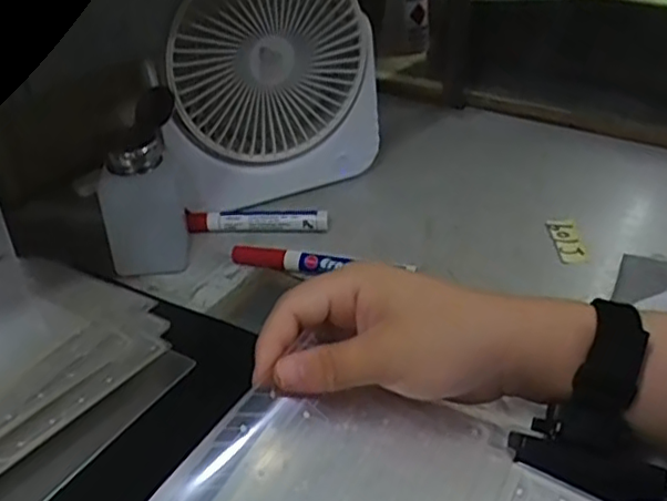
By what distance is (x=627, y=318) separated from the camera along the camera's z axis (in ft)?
1.096

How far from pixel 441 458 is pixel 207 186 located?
32.4 centimetres

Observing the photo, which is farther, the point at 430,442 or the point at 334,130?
the point at 334,130

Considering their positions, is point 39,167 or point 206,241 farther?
point 39,167

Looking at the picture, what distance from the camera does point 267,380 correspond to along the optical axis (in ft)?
1.076

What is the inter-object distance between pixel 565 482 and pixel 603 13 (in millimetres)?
528

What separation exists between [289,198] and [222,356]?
205 mm

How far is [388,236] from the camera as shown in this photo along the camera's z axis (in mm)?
556

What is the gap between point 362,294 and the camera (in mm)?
339

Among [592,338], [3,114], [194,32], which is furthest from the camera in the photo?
[3,114]

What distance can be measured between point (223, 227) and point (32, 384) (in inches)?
8.86

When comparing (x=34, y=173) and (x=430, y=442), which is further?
(x=34, y=173)

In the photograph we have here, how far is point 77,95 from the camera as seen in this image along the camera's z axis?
65.4 cm

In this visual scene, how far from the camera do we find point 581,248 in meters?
0.533

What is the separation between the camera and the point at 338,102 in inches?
23.44

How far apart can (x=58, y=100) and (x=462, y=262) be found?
1.335 feet

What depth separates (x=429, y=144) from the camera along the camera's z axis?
0.699 metres

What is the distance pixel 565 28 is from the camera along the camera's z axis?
73.9 centimetres

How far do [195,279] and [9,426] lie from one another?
0.624 feet

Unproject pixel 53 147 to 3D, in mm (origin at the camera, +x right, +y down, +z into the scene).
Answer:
(-267, -98, 656)

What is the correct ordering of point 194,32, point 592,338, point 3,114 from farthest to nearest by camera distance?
1. point 3,114
2. point 194,32
3. point 592,338

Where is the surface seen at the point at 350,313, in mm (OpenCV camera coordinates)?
(9, 31, 343)

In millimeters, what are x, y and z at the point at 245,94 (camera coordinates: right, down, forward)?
(-71, -125, 553)
